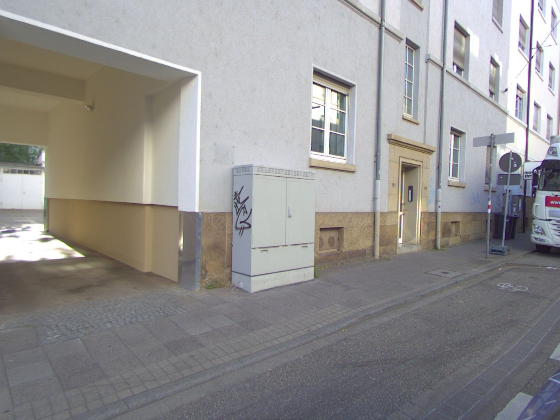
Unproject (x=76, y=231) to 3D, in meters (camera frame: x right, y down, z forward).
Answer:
(-5.75, 0.59, 9.88)

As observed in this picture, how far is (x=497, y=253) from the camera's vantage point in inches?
386

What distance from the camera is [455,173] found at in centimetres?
1254

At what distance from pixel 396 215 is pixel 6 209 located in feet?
80.7

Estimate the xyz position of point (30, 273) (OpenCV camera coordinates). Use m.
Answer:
(-4.15, 1.02, 5.81)

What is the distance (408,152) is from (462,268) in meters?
3.36

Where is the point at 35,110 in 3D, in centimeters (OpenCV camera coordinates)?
(-856, -337, 1220)

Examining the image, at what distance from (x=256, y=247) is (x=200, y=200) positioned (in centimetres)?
107

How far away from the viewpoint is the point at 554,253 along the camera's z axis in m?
10.9

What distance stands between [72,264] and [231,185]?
3.64m

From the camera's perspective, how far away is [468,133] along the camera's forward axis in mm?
12320

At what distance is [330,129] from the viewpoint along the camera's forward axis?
737cm

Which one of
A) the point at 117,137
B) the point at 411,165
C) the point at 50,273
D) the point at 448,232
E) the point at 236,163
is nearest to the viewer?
the point at 236,163

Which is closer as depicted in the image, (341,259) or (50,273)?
(50,273)

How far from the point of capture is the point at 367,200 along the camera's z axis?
8.10 metres

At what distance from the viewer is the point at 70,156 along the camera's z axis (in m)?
10.1

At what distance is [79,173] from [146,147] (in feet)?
14.3

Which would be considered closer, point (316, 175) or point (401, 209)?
point (316, 175)

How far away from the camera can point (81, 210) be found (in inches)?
376

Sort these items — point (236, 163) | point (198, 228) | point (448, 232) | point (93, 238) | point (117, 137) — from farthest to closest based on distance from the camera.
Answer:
point (448, 232)
point (93, 238)
point (117, 137)
point (236, 163)
point (198, 228)

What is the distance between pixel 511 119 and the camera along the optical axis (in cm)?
1589

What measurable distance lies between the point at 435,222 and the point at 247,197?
7.55 metres

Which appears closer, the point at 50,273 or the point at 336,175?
the point at 50,273
